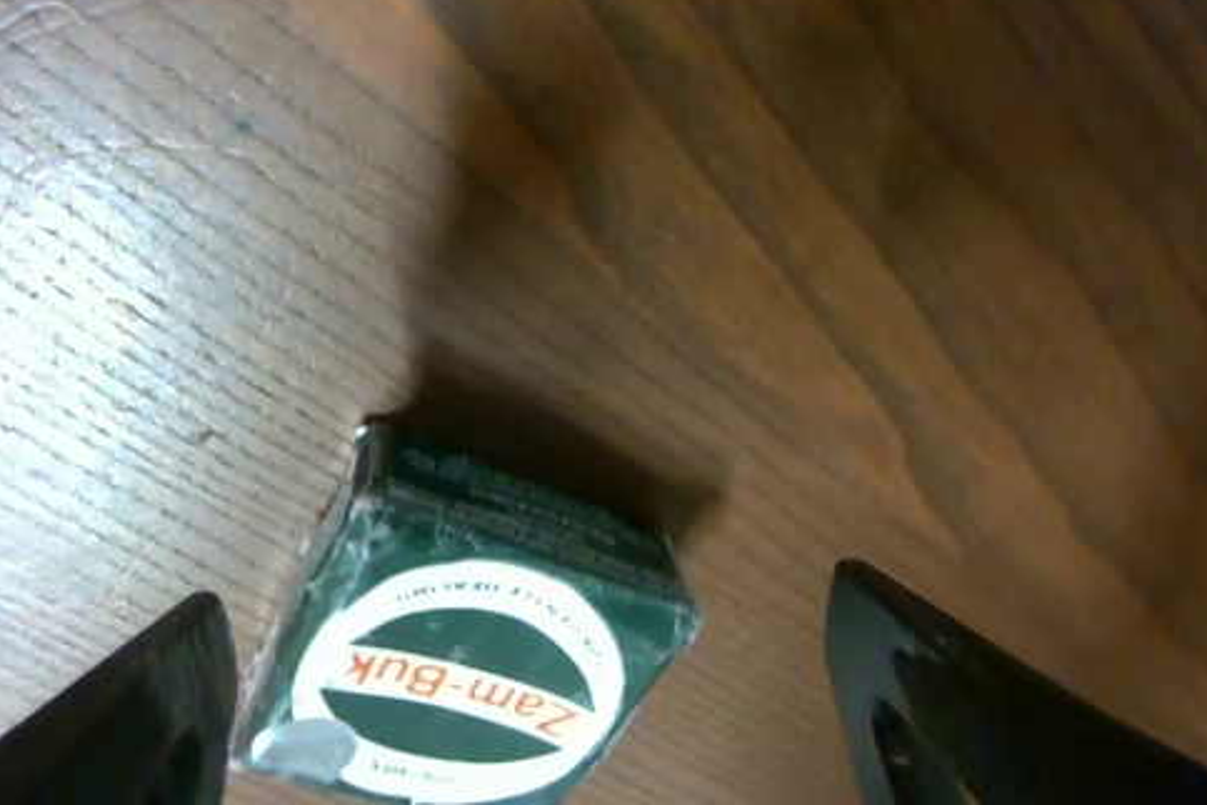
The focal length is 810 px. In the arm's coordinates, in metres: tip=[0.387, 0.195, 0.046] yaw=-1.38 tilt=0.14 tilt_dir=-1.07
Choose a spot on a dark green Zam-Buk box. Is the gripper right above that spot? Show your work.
Dark green Zam-Buk box: pixel (491, 621)
Going straight down, the gripper lands at: (480, 503)
Offset right in the picture ≈ 0.002 m
Offset up in the picture ≈ -0.018 m
Picture right, in the arm's axes = (cos(yaw), sin(yaw)) = (cos(-1.38), sin(-1.38)) = (0.190, -0.982)
Picture up, in the arm's axes = (-sin(yaw), cos(yaw)) = (0.982, 0.190)
Move = offset right × picture right + offset up × picture up = 0.002 × (0.190, -0.982) + (-0.018) × (0.982, 0.190) = (-0.017, -0.005) m
Goal = tip + move = (0.387, 0.195) + (-0.017, -0.005) = (0.370, 0.190) m
Distance to move = √((-0.017)² + (-0.005)²) = 0.018 m
Lined up (within 0.02 m)? 0.018 < 0.02, so yes
